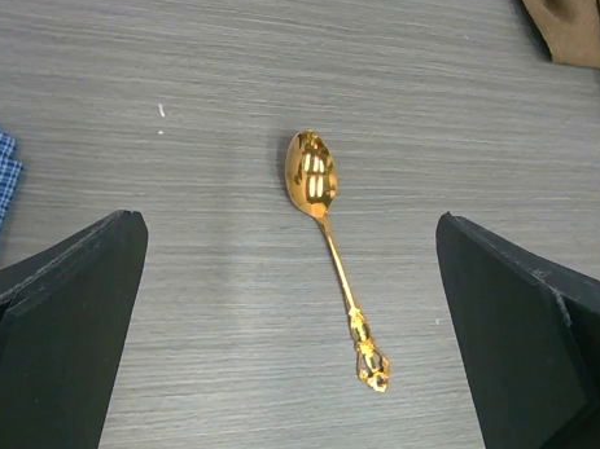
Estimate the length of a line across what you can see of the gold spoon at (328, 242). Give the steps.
Real size ≈ 19.6 cm
Opposite edges: (298, 133), (368, 384)
Size in pixels = √((368 − 298)² + (384 − 133)²) = 261 px
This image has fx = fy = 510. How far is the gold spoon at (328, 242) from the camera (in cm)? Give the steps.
Distance = focal length × real size ÷ size in pixels = 510 × 19.6 ÷ 261 = 38.3 cm
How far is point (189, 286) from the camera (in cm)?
36.4
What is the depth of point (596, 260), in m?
0.47
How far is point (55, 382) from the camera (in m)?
0.09
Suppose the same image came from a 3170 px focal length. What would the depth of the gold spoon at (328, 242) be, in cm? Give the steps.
Distance = focal length × real size ÷ size in pixels = 3170 × 19.6 ÷ 261 = 238.1 cm
